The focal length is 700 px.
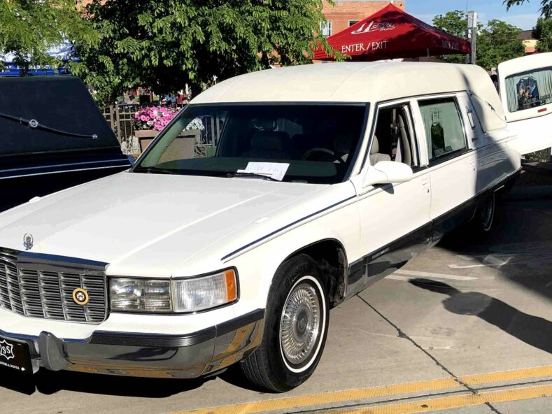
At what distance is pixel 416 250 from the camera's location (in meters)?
5.68

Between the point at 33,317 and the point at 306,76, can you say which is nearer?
the point at 33,317

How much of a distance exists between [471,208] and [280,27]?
8.11m

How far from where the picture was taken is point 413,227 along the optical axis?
5506 millimetres

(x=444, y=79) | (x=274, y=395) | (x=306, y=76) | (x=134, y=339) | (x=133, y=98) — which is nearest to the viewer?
(x=134, y=339)

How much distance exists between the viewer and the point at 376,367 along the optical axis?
180 inches

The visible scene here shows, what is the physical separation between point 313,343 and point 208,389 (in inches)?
28.3

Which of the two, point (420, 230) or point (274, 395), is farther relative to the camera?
point (420, 230)

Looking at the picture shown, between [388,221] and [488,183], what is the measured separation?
251 centimetres

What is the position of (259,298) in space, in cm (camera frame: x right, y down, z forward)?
(-9, 49, 373)

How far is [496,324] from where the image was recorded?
5311mm

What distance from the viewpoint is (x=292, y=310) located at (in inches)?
163

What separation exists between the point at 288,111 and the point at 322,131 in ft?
1.19

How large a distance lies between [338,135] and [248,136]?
0.72 metres

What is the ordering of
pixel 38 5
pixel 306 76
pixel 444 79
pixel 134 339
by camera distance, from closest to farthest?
pixel 134 339 < pixel 306 76 < pixel 444 79 < pixel 38 5

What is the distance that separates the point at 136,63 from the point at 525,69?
7524 mm

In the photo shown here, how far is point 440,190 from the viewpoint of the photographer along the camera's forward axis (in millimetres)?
5922

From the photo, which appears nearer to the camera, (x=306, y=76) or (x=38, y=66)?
(x=306, y=76)

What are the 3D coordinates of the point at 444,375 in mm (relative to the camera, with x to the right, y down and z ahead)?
(1073, 1071, 4432)

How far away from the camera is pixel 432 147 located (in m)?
5.87

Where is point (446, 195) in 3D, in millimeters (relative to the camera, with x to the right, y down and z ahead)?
(1479, -100, 6054)

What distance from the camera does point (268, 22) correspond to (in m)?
13.3

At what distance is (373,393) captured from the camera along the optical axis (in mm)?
4204
